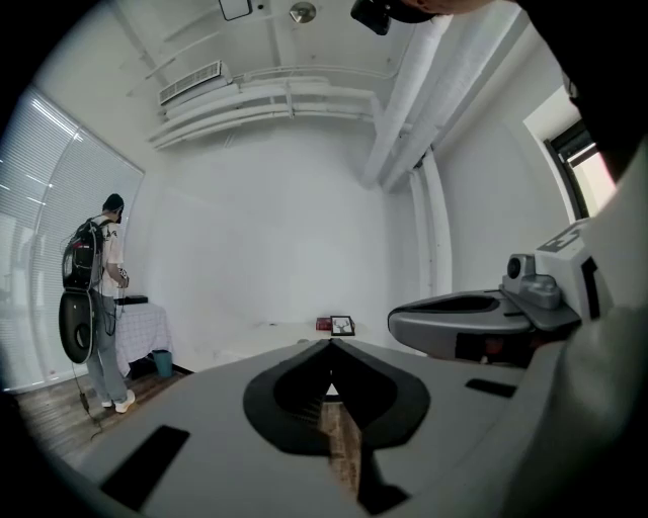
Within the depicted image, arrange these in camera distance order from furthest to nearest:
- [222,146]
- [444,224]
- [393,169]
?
[222,146] > [393,169] > [444,224]

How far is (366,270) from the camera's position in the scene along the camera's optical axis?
1241 millimetres

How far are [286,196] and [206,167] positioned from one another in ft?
3.82

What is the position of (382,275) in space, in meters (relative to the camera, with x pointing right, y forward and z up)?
(0.464, 1.239, -0.134)

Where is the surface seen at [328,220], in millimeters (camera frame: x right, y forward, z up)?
(14, 1293, 344)

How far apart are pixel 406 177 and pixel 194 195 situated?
2158mm

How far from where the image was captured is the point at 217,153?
4.546 feet

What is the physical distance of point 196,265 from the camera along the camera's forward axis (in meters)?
1.20

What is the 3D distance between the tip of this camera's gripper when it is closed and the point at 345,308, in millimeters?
1143

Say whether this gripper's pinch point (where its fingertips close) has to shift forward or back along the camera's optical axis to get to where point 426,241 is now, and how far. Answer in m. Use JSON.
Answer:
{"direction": "forward", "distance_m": 0.787}

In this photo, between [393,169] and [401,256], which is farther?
[401,256]

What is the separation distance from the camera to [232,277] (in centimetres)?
119.6

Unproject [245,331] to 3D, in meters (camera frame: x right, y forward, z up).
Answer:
(-0.689, 1.135, -0.607)

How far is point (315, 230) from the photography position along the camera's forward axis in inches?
50.25

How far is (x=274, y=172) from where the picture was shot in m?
1.35

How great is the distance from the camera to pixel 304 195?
132.0 cm

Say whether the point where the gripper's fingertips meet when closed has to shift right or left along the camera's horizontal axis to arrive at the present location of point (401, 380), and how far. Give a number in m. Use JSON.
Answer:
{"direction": "right", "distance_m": 0.022}

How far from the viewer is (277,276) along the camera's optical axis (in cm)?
121.2

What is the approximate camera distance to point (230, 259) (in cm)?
121.8

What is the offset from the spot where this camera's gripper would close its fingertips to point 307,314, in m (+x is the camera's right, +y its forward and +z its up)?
(-0.165, 1.066, -0.382)

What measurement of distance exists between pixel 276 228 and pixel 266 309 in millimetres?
689

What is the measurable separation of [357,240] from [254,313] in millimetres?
1063

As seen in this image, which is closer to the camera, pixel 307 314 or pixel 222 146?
pixel 307 314

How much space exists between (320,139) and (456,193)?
4.734 ft

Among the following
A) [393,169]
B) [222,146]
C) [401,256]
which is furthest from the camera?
[222,146]

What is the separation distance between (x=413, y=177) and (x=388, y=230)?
0.49 m

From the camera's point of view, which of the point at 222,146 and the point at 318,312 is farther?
the point at 222,146
